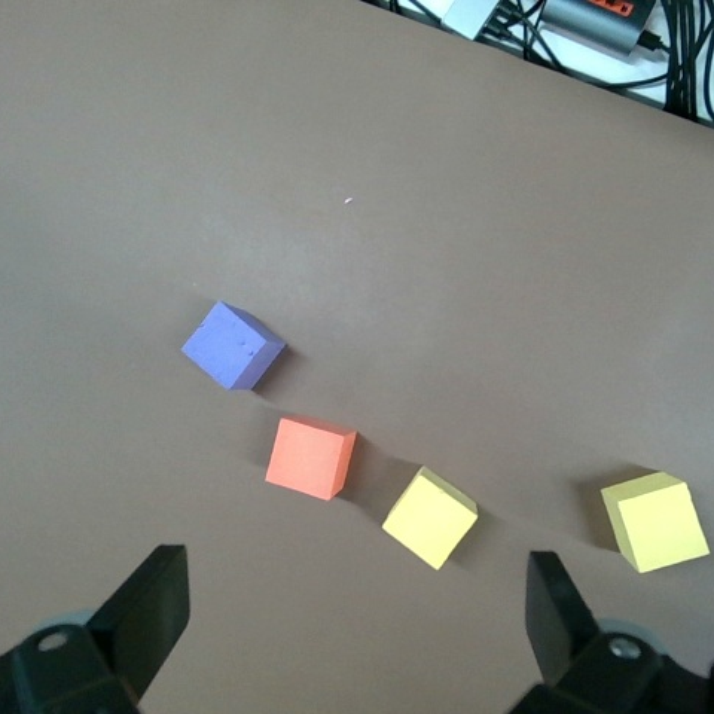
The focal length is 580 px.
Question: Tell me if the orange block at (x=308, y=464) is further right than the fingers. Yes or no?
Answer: No.

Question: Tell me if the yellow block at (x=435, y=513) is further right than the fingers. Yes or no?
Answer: Yes.

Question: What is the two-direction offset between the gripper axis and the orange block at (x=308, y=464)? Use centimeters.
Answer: 6.7 centimeters left / 6.0 centimeters down.

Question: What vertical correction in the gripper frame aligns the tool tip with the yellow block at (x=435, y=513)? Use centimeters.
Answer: 9.9 centimeters down.

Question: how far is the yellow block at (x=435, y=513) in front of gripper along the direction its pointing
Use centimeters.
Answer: 33.2 centimeters.

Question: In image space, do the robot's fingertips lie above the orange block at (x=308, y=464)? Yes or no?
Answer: No.

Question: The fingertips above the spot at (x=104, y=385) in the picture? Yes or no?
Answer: No.

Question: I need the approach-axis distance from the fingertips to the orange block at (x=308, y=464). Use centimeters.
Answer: 35.0 centimeters.

